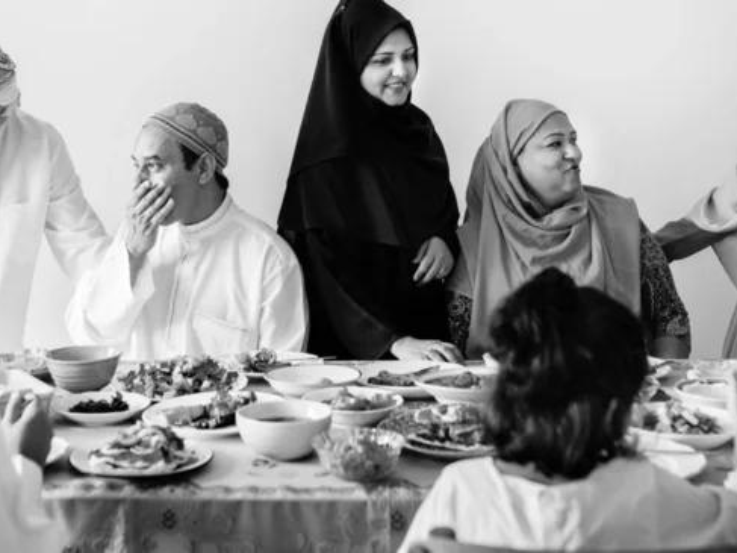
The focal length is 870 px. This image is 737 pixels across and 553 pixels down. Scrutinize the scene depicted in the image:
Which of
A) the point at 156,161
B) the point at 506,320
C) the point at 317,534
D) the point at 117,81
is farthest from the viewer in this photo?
the point at 117,81

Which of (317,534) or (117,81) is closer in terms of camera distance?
(317,534)

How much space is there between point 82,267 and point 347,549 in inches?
73.9

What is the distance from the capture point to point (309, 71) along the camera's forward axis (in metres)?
3.65

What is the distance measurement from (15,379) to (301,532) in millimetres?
817

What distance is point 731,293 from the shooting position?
3.93 metres

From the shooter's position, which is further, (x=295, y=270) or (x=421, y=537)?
(x=295, y=270)

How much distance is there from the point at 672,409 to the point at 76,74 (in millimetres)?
2786

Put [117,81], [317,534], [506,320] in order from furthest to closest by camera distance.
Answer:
[117,81] > [317,534] > [506,320]

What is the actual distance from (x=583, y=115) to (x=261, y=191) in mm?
1454

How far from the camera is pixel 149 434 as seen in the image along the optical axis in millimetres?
1389

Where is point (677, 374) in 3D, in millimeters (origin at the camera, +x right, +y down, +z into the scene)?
(735, 234, 2079)

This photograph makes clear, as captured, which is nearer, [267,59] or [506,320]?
[506,320]

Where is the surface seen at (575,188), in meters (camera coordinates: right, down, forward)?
(0.66, -0.28, 2.78)

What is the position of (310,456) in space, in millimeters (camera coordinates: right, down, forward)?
(-96, 301, 1450)

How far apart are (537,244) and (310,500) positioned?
171 cm

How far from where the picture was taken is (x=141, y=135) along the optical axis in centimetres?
251

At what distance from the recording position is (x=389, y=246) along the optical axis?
9.37 ft

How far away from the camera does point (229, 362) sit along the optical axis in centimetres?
212

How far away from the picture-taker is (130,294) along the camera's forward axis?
241 cm

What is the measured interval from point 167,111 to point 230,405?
4.01 ft

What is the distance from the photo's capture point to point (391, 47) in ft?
9.22

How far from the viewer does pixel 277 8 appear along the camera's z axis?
3.62 metres
